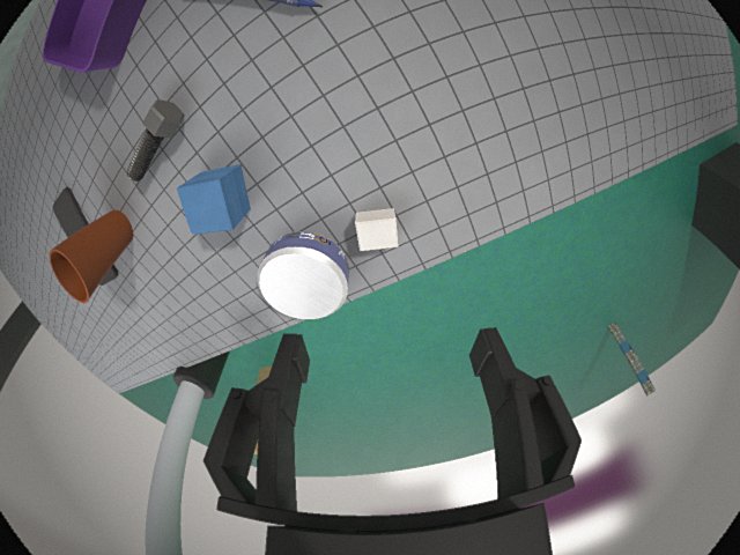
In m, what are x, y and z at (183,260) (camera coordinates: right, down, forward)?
(-0.212, -0.019, 0.258)

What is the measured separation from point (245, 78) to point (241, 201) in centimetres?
10.3

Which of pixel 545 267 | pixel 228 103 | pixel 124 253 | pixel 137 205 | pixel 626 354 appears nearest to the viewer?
pixel 228 103

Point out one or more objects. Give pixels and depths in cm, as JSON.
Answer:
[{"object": "phone", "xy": [75, 222], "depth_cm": 20.3}, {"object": "block", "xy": [376, 229], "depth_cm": 21.6}, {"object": "cube", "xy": [214, 200], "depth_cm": 17.4}, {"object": "can", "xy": [304, 275], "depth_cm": 22.8}, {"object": "cup", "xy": [90, 253], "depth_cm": 16.2}, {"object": "bolt", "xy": [157, 125], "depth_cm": 14.1}]

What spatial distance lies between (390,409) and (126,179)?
7.412ft

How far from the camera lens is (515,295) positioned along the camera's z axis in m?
1.280

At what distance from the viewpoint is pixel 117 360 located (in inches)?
16.67

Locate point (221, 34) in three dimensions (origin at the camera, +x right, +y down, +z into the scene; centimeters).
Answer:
(-11.4, -18.7, 12.6)

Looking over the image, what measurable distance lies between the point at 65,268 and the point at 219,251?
19.6 cm

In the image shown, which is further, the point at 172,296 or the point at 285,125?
the point at 172,296

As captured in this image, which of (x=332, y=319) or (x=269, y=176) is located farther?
(x=332, y=319)

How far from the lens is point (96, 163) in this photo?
173 mm

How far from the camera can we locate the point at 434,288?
1.244 meters

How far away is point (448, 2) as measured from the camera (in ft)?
0.389

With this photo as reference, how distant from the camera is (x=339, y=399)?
1.934 m

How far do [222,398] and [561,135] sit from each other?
8.869 ft

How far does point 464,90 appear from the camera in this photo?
0.537ft

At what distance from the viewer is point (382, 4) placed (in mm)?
123
